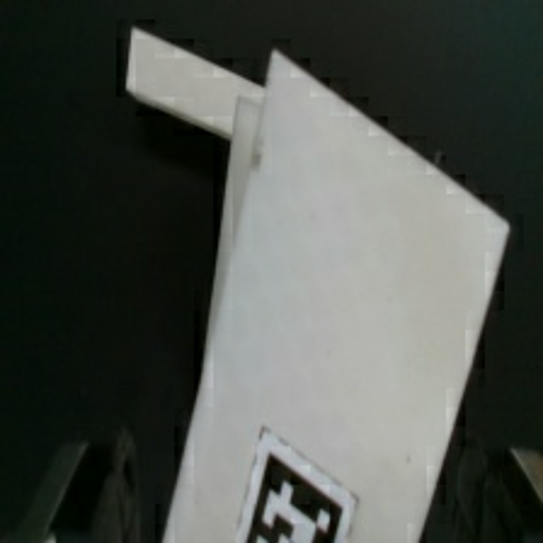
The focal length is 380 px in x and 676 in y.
Which one's nearer, pixel (439,296) or pixel (98,195)?
Answer:
Between pixel (439,296) and pixel (98,195), the one that comes first in depth is pixel (439,296).
what depth is pixel (199,238) at
Report lengths in centimeters.
Answer:
Seen from the camera, pixel (199,238) lies at a depth of 25.9 centimetres.
Between pixel (439,296) and pixel (199,238), how far is it (centimeters)?
Answer:
distance from pixel (199,238) to pixel (439,296) is roughly 19.3 centimetres
As seen in the photo, which lies farther from the camera: pixel (27,170) or pixel (381,231)?
Answer:
Given pixel (27,170) and pixel (381,231), the farther one from the lens is pixel (27,170).
Distance of pixel (88,95) from the lens (centimeters)?
Answer:
The distance between the camera and pixel (88,95) comes out to 24.6 centimetres.
What's the z-distance of pixel (88,236) from the camera (centimeters)?
Answer:
The camera depth at pixel (88,236) is 25.1 centimetres.
How far are pixel (88,236) and pixel (381,231) from each other (centimeters)?
Answer:
The straight-line distance between pixel (88,236) and pixel (381,231) is 22.0 centimetres.
Give me the direct distance from pixel (27,170) to pixel (88,95). Report lengths in centimeters.
Answer:
The actual distance between pixel (27,170) and pixel (88,95) is close to 4.7 centimetres.
